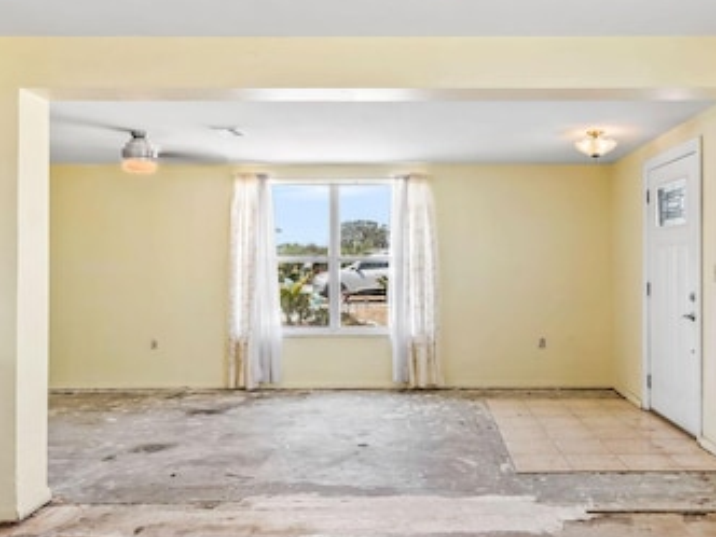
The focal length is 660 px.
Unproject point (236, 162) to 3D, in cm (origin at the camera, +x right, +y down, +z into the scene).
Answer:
(-116, -104, 658)

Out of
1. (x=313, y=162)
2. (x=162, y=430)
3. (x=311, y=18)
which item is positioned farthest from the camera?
(x=313, y=162)

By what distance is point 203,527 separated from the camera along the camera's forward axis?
324 cm

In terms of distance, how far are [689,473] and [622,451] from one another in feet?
1.70

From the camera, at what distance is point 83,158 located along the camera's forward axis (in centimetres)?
646

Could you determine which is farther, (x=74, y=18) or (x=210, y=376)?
(x=210, y=376)

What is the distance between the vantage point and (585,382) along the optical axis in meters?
6.39

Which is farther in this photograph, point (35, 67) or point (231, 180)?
point (231, 180)

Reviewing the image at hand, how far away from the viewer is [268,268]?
260 inches

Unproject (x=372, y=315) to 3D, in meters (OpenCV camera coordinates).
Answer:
(0.17, 0.49, 6.83)

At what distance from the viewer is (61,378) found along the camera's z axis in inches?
273

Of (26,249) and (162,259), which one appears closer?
(26,249)

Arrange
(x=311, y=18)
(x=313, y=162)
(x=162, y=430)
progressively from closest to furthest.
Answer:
(x=311, y=18) < (x=162, y=430) < (x=313, y=162)

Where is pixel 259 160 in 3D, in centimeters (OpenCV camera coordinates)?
(-91, -104, 642)

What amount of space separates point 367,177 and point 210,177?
157cm

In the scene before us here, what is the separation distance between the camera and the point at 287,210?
22.5 ft

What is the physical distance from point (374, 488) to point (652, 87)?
2575 mm

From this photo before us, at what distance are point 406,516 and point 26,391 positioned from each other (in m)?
1.96

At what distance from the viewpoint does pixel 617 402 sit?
5747 mm

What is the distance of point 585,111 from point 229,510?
3.21 metres

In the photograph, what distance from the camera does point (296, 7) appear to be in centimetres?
283

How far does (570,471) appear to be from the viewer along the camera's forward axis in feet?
12.5

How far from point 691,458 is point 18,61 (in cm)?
438
